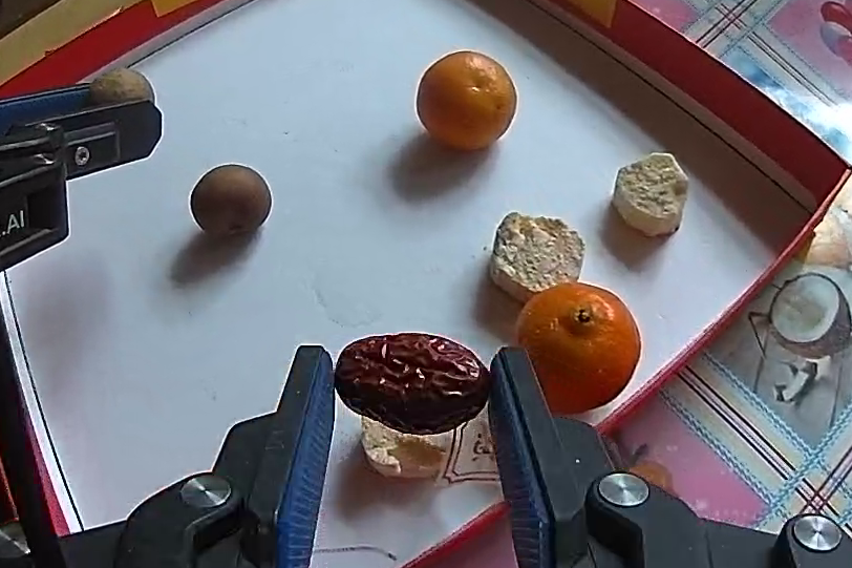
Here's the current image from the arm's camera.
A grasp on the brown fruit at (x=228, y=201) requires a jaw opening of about 3 cm.
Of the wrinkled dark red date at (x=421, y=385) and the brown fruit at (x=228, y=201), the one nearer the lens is the wrinkled dark red date.
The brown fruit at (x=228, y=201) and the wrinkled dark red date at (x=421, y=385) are 11 cm apart.
